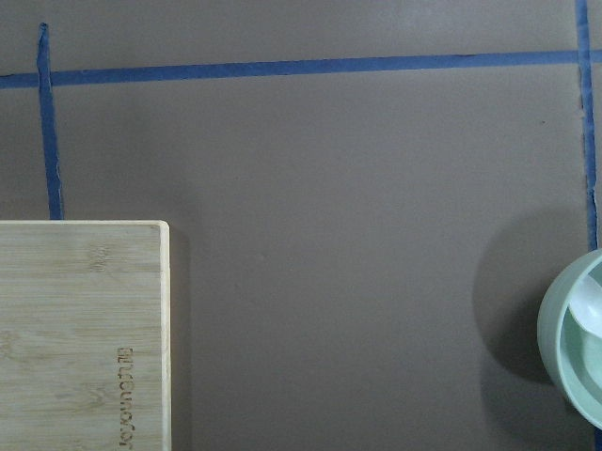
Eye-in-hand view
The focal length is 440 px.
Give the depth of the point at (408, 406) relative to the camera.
Somewhere near 0.335 m.
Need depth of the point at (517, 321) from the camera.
Roughly 0.342 m.
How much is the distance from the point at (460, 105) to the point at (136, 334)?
That's roughly 0.287 m.
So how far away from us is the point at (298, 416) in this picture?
Somewhere near 0.327 m.
